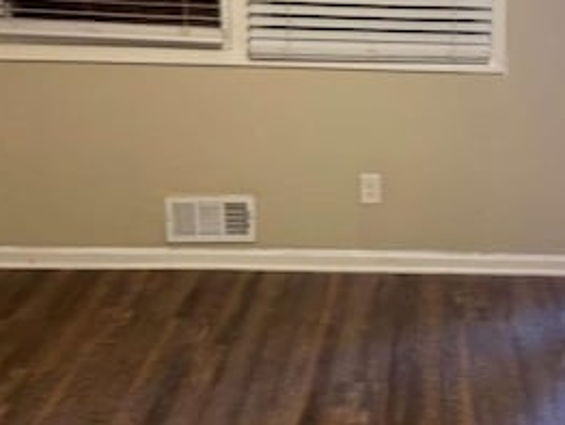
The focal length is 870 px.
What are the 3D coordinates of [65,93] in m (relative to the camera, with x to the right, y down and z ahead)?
(-0.84, -0.48, 3.62)

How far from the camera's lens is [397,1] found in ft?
10.8

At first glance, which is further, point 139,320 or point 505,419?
point 139,320

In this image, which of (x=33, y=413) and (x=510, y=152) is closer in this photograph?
(x=33, y=413)

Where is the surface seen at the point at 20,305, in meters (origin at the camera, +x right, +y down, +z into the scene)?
(-0.97, 0.34, 3.56)

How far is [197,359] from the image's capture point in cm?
310

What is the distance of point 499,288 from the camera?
11.5ft

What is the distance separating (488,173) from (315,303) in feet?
2.84

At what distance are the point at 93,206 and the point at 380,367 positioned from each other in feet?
4.80

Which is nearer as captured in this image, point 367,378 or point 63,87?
point 367,378

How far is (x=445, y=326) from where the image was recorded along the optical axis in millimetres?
3216

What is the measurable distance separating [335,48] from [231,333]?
3.77ft

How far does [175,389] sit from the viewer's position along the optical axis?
2928mm

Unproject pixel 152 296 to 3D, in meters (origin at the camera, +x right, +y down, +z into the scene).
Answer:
(-0.49, 0.32, 3.57)

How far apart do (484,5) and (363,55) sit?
51 centimetres

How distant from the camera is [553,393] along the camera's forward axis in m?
2.76

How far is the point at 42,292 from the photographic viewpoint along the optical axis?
365 centimetres

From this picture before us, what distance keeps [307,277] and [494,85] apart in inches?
43.7

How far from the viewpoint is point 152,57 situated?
3.52 meters

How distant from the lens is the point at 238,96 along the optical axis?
11.6ft

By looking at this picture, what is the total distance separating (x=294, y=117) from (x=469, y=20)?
2.62 ft
